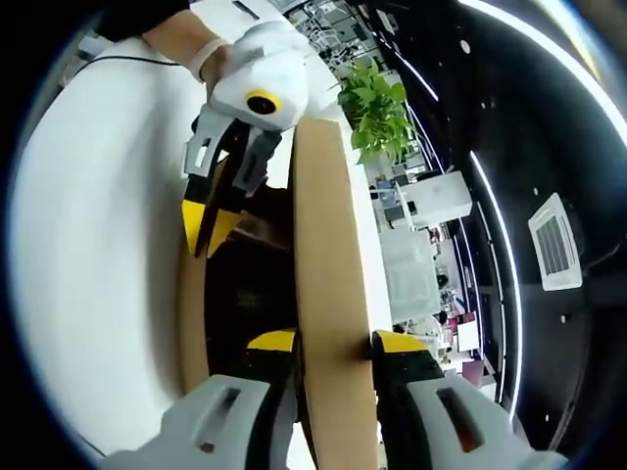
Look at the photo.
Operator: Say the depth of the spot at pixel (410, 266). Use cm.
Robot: 97.5
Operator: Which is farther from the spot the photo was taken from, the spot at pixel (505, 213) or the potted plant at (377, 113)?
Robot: spot at pixel (505, 213)
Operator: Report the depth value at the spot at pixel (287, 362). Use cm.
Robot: 7.3
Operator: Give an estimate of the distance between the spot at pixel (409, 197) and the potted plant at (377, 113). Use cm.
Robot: 483.4
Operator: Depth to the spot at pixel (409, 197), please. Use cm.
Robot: 488.9
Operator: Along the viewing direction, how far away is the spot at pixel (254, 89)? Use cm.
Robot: 11.1
